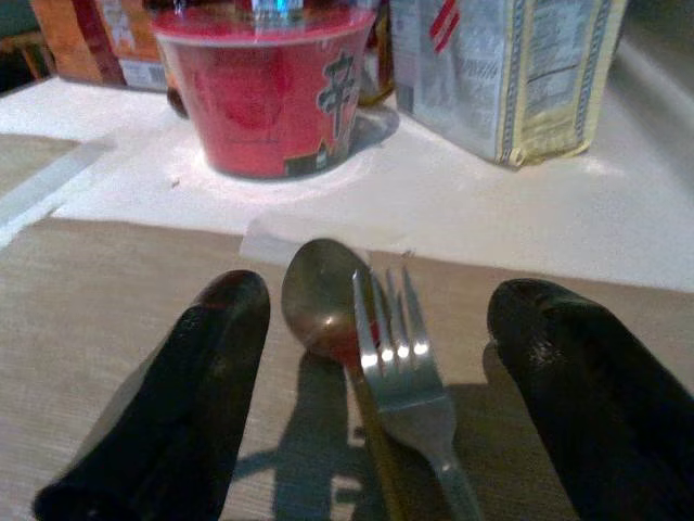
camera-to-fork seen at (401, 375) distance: 14.1 centimetres
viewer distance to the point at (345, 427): 13.6 centimetres
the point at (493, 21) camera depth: 23.1 centimetres
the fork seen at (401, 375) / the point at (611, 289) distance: 10.5 centimetres
